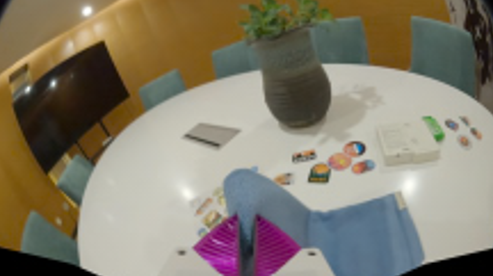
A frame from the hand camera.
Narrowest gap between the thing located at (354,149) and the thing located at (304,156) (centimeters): 7
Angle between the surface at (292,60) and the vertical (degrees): 2
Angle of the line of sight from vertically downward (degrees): 61
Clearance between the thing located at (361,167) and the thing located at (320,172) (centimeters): 5
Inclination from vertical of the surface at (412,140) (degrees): 90
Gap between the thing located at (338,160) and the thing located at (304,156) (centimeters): 5
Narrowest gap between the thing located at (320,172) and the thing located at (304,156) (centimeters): 3
